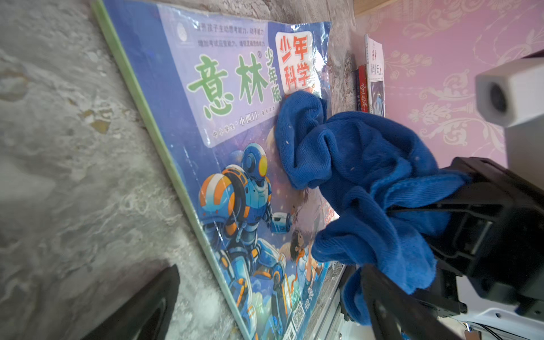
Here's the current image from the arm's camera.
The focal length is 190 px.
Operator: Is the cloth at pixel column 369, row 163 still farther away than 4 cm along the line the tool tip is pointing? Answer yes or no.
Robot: yes
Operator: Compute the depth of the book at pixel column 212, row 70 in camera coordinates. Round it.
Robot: 11 cm
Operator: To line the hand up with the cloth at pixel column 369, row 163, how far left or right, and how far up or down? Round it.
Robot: 8 cm to the right, 2 cm up
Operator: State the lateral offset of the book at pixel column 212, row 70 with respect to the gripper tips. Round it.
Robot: 3 cm to the left
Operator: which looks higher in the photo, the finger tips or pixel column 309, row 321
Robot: the finger tips
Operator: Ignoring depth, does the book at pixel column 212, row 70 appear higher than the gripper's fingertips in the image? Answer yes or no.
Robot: yes
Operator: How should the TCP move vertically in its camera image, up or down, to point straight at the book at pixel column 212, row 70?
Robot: up
